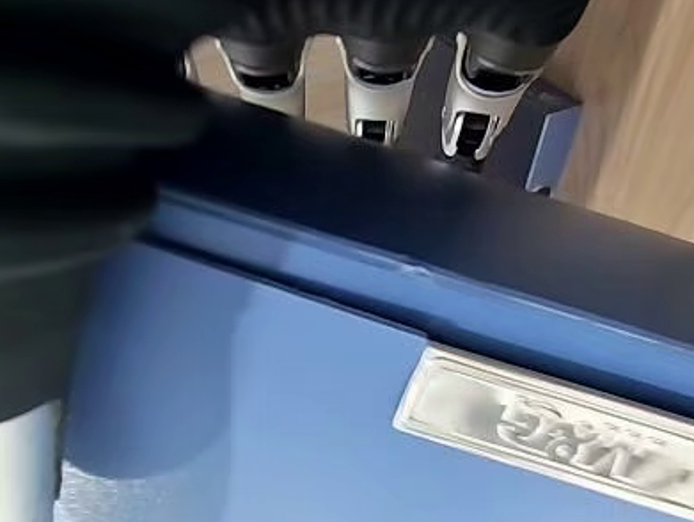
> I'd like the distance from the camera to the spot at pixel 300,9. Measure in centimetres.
It's 7.7 centimetres away.
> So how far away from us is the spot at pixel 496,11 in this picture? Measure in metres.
Its depth is about 0.087 metres.
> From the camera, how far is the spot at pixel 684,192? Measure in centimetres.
Maybe 43.7 centimetres.
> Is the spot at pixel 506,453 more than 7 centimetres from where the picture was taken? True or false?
true
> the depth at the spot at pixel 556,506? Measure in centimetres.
Roughly 10.3 centimetres from the viewpoint.
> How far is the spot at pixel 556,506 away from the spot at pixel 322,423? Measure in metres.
Roughly 0.044 metres.
